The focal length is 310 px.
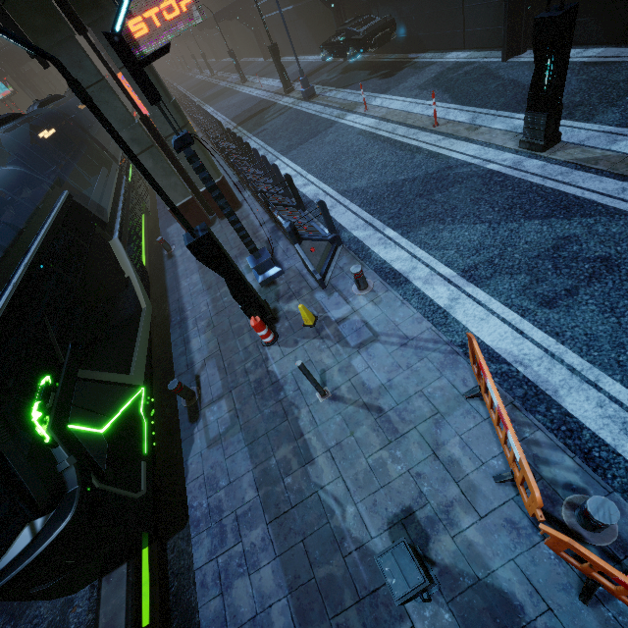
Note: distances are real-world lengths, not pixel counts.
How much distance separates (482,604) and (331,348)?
12.6 feet

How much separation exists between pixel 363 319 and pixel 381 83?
44.8 ft

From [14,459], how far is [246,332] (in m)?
4.26

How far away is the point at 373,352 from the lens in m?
5.55

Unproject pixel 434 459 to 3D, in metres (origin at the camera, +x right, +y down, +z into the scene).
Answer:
(1.59, 1.93, 4.16)

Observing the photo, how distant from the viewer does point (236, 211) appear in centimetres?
1151

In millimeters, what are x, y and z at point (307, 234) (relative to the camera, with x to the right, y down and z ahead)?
(-152, -1907, 7488)

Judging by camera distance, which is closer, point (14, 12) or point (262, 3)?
point (14, 12)

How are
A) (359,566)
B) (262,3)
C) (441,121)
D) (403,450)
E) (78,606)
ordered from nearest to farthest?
(359,566), (403,450), (78,606), (441,121), (262,3)

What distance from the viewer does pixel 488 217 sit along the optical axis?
6.57m

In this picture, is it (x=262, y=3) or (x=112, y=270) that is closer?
(x=112, y=270)

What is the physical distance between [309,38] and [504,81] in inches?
799

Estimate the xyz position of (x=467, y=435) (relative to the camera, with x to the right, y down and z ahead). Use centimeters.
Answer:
(205, 162, 420)

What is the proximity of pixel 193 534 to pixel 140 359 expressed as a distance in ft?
12.8

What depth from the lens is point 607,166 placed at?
6191mm

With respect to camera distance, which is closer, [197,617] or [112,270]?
[197,617]

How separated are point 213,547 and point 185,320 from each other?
17.6 feet

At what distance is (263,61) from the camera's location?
32.7 metres

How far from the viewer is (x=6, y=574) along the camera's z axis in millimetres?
3445

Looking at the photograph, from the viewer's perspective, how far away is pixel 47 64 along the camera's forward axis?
25.8ft

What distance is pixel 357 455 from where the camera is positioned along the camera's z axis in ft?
14.9

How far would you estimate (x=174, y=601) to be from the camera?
518 cm

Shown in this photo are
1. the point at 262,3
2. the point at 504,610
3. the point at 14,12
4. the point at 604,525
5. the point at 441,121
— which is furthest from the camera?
the point at 262,3
